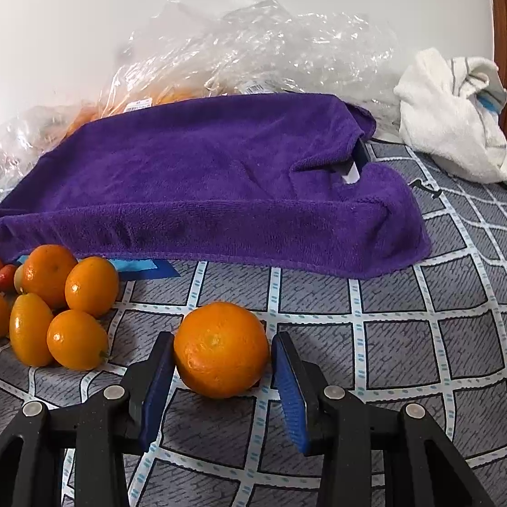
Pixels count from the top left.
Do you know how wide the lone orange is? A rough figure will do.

38 mm

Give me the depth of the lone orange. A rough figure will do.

103 mm

